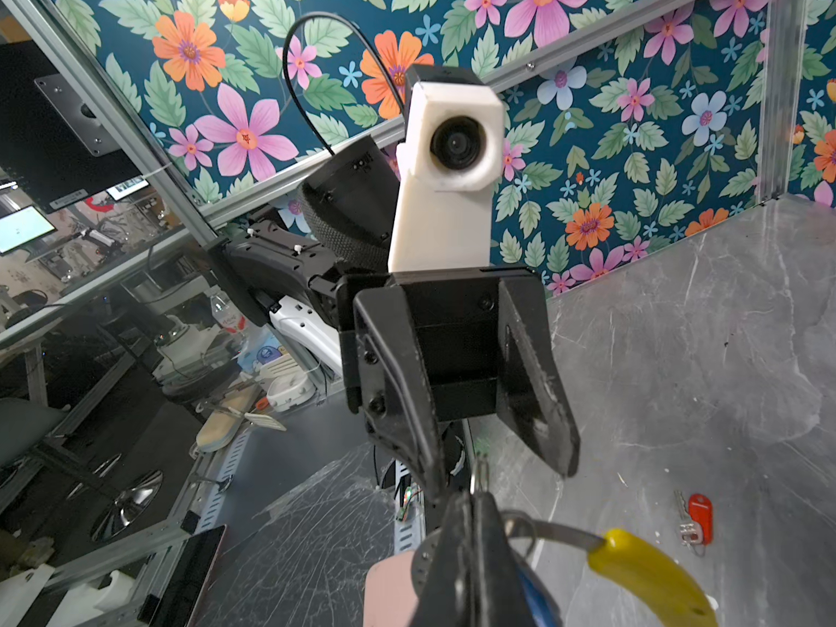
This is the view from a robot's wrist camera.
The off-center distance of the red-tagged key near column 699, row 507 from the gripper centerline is 24cm right.
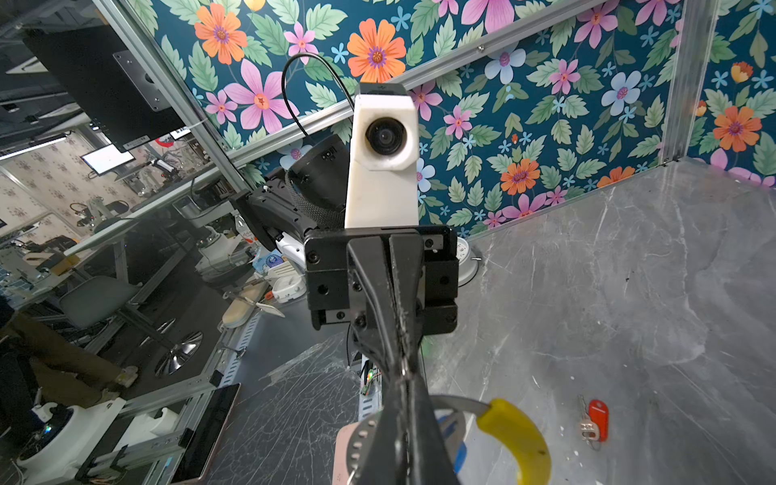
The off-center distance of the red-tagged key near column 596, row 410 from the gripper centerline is 26cm right.
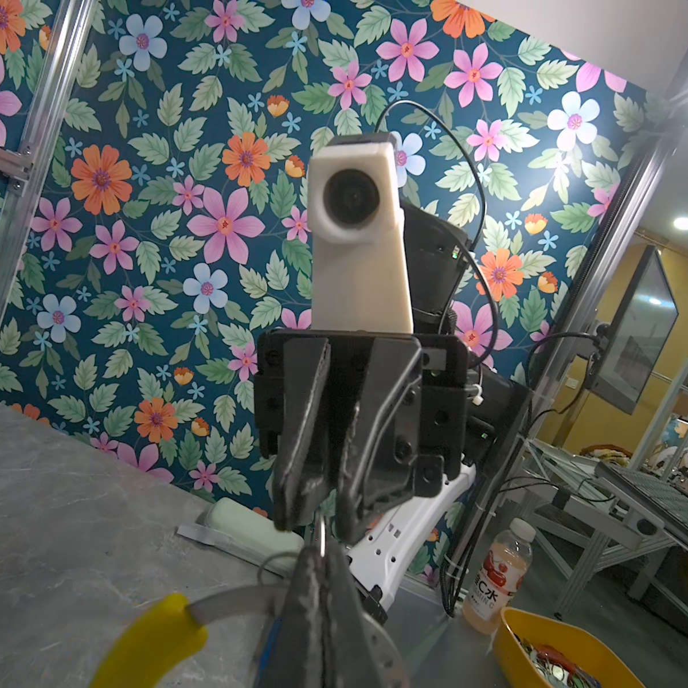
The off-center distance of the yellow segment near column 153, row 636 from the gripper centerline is 4cm left.
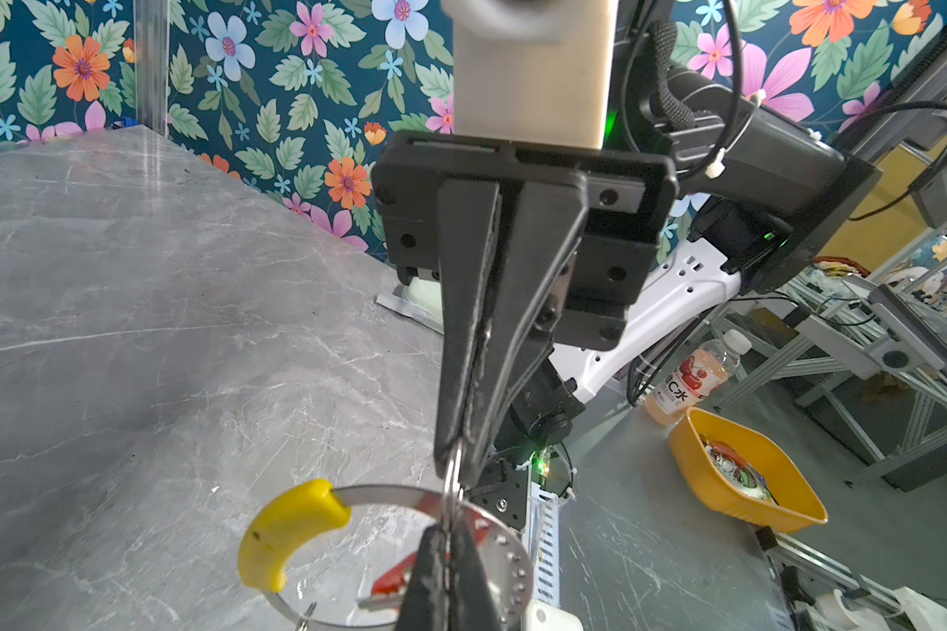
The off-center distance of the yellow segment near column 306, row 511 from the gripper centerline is 4cm left.
